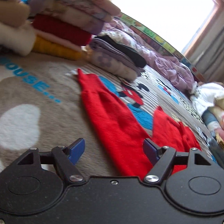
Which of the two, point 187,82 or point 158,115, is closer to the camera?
point 158,115

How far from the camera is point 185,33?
144.3cm

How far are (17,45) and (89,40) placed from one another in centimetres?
21.8

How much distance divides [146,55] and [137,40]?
11.28 inches

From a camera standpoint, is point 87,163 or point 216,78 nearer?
point 87,163

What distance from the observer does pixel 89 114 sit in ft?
0.728

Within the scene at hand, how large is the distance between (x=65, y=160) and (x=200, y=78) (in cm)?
216.3

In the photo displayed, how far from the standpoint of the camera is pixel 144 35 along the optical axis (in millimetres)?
1515

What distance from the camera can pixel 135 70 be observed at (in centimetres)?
49.1

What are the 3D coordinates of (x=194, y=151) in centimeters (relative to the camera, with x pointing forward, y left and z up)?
(7.8, -6.2, -3.0)

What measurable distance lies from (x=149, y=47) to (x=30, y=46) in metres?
1.642

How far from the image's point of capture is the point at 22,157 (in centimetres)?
6.9

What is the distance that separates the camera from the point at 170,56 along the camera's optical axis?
1581mm

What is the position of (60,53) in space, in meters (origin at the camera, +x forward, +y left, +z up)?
(0.335, 0.156, 0.176)

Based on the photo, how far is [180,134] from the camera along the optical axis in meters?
0.388

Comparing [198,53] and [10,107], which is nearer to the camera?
[10,107]

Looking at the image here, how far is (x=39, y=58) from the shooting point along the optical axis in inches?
10.81

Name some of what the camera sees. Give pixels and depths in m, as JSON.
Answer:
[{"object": "red knitted garment", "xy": [117, 124], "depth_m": 0.246}, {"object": "lilac duvet", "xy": [165, 62], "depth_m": 1.451}, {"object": "cartoon-print blanket", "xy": [27, 96], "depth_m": 0.176}]
